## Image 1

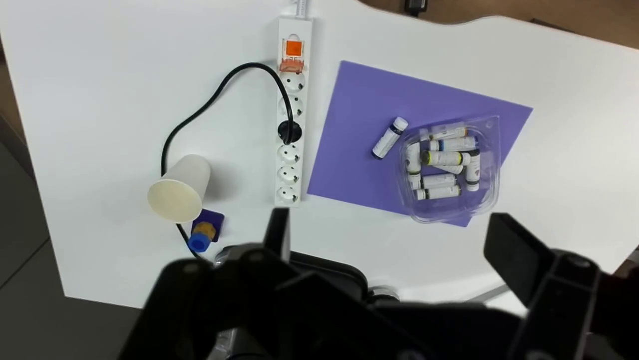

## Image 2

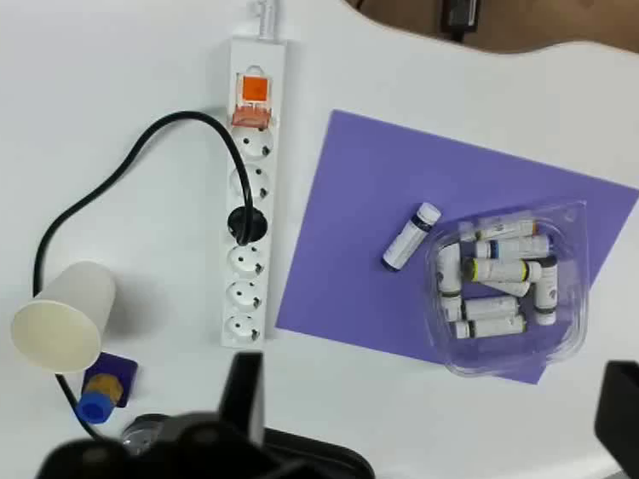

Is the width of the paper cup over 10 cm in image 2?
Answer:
no
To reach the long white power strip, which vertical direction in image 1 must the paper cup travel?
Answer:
up
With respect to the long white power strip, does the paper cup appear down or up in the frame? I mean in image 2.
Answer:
down
